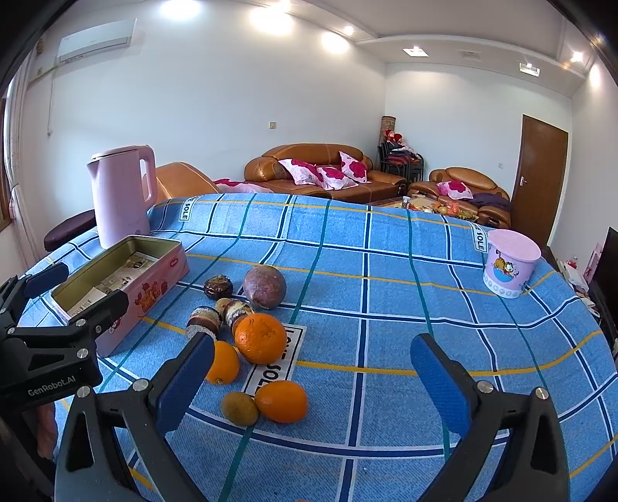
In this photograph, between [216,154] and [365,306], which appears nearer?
[365,306]

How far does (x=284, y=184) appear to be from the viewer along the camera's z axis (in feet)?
7.15

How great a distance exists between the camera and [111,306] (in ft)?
0.36

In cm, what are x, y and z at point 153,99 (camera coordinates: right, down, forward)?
(-145.3, -152.2, 139.3)

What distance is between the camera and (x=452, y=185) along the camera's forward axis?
2.73m

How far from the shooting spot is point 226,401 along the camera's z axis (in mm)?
146

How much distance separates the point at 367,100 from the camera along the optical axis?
3237mm

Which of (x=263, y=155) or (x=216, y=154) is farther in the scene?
(x=263, y=155)

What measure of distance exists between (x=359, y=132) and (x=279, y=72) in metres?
1.75

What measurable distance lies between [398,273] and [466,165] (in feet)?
13.00

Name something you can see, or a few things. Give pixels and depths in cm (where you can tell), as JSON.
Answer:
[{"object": "purple round fruit", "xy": [264, 287], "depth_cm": 24.7}, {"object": "door", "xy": [540, 174]}, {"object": "brownish kiwi-like fruit", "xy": [239, 408], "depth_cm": 14.3}, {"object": "pink lidded tub", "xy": [510, 266], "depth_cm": 26.6}]

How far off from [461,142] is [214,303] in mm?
4246

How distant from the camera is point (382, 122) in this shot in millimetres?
3724

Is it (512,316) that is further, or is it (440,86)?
(440,86)

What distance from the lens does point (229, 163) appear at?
7.443ft

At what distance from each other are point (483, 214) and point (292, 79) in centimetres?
289.2

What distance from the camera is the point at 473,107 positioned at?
253.8 centimetres

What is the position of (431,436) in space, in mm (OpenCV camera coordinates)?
(94, 135, 133)
